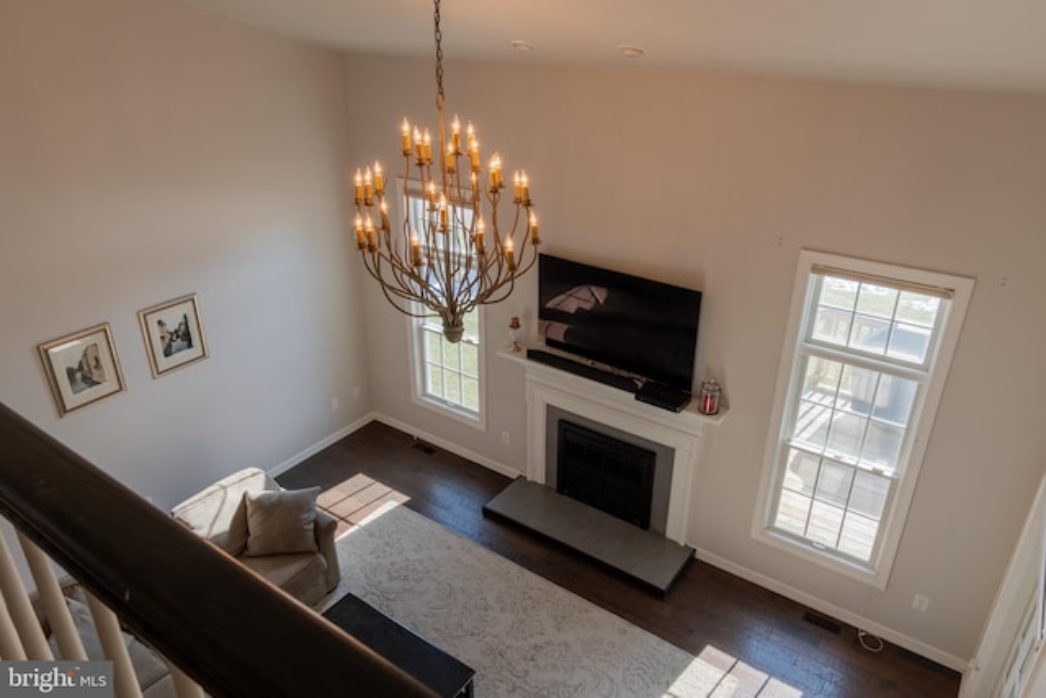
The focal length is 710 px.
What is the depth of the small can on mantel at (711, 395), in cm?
518.8
